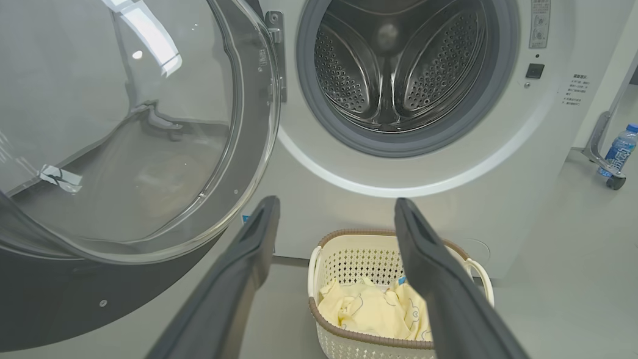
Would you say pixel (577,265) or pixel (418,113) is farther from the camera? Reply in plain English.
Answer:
Pixel (577,265) is farther.
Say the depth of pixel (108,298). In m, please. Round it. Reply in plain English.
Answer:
Roughly 0.31 metres from the viewpoint.
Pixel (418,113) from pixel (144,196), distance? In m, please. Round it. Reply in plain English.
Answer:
Roughly 0.43 metres in a straight line.
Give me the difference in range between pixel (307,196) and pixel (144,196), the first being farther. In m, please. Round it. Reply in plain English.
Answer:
0.27 metres more distance.
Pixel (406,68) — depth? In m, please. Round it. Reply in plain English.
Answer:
Maybe 0.49 metres.
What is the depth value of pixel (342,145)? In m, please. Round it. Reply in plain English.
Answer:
Roughly 0.54 metres from the viewpoint.
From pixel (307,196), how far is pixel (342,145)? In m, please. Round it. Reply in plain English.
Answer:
It's about 0.13 metres.
